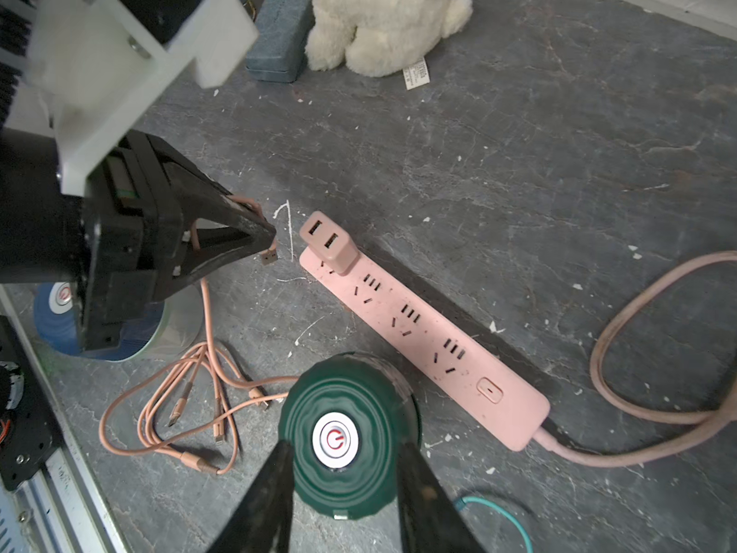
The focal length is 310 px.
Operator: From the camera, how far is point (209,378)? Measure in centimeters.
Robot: 30.4 cm.
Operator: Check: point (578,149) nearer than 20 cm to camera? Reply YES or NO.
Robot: NO.
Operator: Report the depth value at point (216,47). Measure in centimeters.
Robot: 10.7 cm.
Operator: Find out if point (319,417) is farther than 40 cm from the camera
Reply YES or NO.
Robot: NO.
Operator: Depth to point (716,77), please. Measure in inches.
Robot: 11.8 in.
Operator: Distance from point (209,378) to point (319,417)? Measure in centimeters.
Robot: 19.1 cm.
